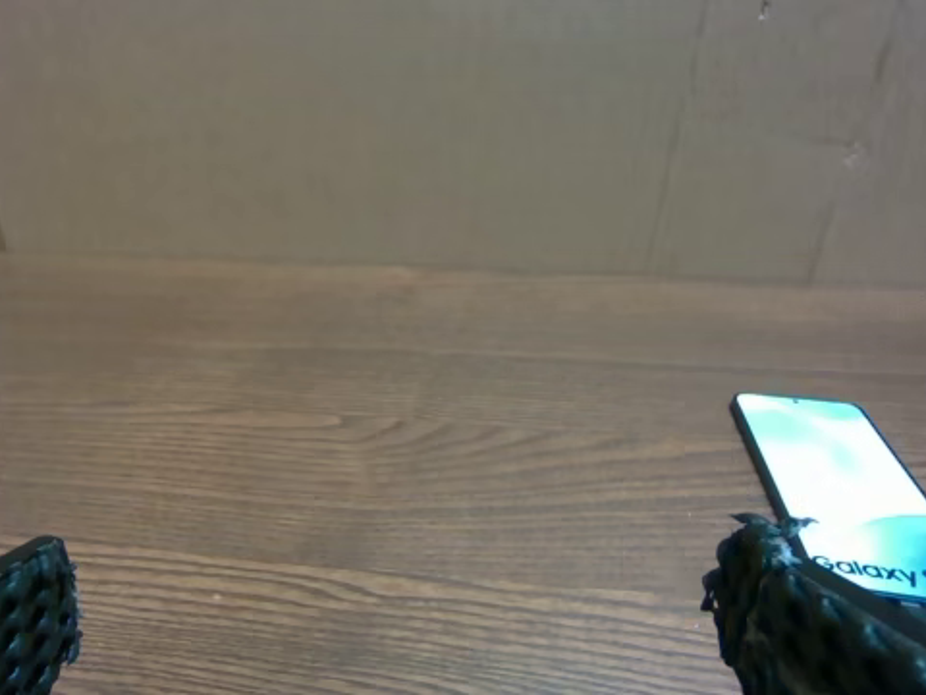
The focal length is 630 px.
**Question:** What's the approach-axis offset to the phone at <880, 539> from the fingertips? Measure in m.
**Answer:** 0.160 metres.

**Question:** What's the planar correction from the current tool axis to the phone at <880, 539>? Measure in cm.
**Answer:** Right 24.5 centimetres, down 14.4 centimetres.

